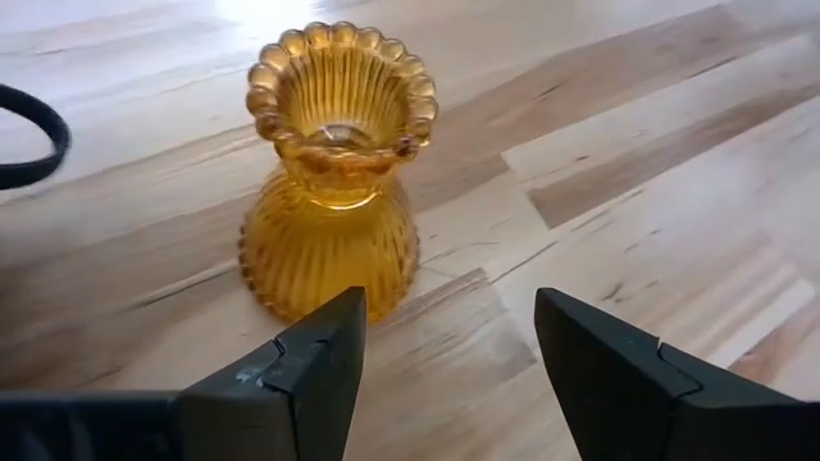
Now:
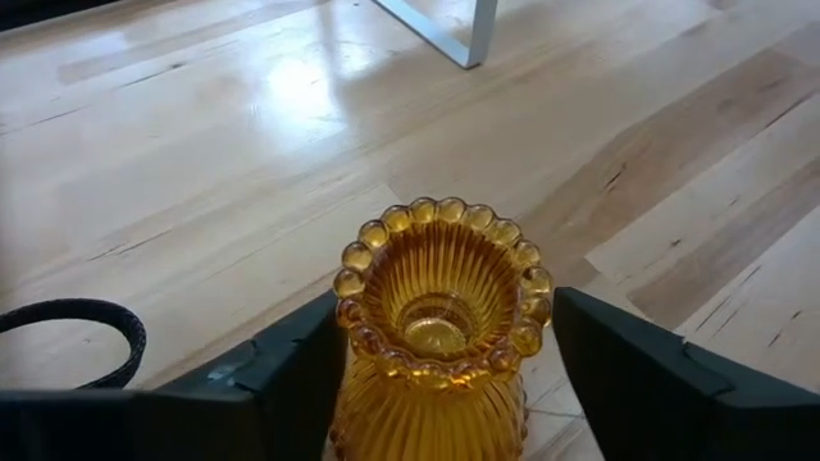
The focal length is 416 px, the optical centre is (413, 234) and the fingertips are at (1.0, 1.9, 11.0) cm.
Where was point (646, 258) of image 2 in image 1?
[553, 165]
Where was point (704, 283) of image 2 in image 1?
[592, 195]
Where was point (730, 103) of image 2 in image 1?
[669, 47]
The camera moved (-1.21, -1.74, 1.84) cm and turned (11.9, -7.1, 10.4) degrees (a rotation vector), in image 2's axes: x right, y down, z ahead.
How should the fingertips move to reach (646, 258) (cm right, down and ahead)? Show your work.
In image 1: (553, 165)
Lens distortion: small
With the camera's turn undone = (553, 165) rotated by (-11.9, 7.1, -10.4) degrees = (602, 221)
Disparity in x = 602 - 646 = -44 px
Pixels from centre = 602 - 413 = 189 px
Depth = (focal length * move right - pixels from centre * move ahead) / disparity = (416 * (-1.21) - 189 * 1.84) / (-44) = (-503.36 - 347.76) / (-44) = -851.12 / (-44) = 19.3 cm
Right of the camera = (x - centre x) * depth / focal length = (646 - 413) * 19.3 / 416 = 10.8 cm
Down from the camera = (y - centre y) * depth / focal length = (258 - 234) * 19.3 / 416 = 1.1 cm
Offset = (right, down, depth) - fingertips = (10.8, 1.1, 19.3) - (1.0, 1.9, 11.0) = (9.8, -0.8, 8.3) cm
Would the fingertips close on that exact spot? no
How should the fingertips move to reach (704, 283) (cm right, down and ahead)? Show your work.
In image 1: (592, 195)
Lens distortion: small
With the camera's turn undone = (592, 195) rotated by (-11.9, 7.1, -10.4) degrees = (653, 243)
Disparity in x = 653 - 704 = -51 px
Pixels from centre = 653 - 413 = 240 px
Depth = (focal length * move right - pixels from centre * move ahead) / disparity = (416 * (-1.21) - 240 * 1.84) / (-51) = (-503.36 - 441.6) / (-51) = -944.96 / (-51) = 18.5 cm
Right of the camera ~ 13.1 cm
Down from the camera ~ 2.2 cm
Offset = (right, down, depth) - fingertips = (13.1, 2.2, 18.5) - (1.0, 1.9, 11.0) = (12.1, 0.3, 7.5) cm
Would the fingertips close on that exact spot? no
